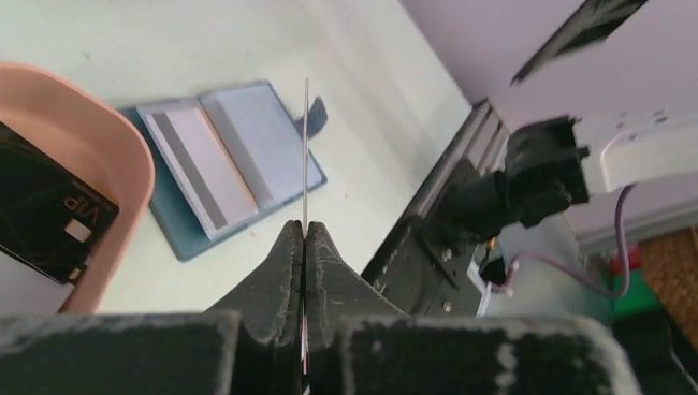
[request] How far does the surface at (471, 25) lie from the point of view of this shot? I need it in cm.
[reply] approximately 74.0 centimetres
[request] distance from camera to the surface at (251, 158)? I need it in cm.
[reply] approximately 33.8 centimetres
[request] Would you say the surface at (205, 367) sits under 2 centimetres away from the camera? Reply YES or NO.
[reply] NO
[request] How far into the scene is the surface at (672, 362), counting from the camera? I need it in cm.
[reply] approximately 65.7 centimetres
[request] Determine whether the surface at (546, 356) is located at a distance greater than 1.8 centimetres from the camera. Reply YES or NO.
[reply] YES
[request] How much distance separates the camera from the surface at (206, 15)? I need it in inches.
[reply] approximately 14.8 inches
